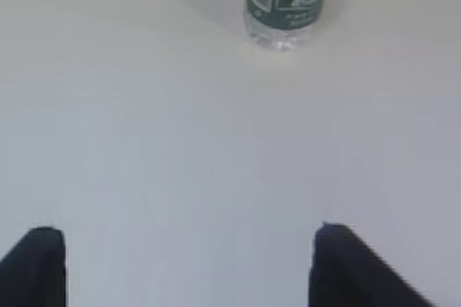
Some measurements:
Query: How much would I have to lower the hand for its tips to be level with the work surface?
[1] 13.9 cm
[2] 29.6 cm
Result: [2]
